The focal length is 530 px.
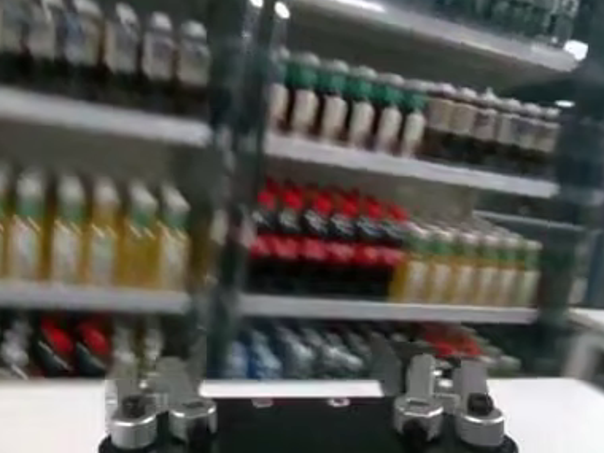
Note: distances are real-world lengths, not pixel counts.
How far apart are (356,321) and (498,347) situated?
44.3 cm

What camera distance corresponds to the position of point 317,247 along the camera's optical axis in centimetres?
124.0

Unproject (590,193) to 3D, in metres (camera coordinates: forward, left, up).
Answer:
(1.422, -0.745, 0.087)

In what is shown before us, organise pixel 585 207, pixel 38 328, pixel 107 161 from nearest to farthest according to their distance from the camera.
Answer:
pixel 38 328 < pixel 107 161 < pixel 585 207

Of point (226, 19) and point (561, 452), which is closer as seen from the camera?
point (561, 452)

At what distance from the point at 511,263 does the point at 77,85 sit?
3.897 feet

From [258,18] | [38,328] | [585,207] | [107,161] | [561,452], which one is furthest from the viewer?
[585,207]

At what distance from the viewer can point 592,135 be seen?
4.727 ft

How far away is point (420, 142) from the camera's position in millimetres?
1344

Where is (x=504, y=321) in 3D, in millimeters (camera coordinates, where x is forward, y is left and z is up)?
(1493, -553, -262)

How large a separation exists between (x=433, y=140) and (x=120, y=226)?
789 mm

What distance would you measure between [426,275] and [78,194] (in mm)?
870

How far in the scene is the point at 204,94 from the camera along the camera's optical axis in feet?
3.607

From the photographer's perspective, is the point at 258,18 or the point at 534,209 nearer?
the point at 258,18

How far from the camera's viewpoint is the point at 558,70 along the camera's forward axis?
146.1cm

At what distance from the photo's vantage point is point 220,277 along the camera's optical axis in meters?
1.041

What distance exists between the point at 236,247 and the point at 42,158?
1.854ft

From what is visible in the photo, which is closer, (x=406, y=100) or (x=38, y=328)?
(x=38, y=328)

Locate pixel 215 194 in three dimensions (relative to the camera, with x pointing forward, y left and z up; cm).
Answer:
(103.1, 17.4, 6.3)

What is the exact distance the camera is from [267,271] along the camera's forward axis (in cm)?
120.9

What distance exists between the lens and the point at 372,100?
126.0 cm

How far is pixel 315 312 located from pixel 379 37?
2.376ft

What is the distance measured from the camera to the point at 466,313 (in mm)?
1413
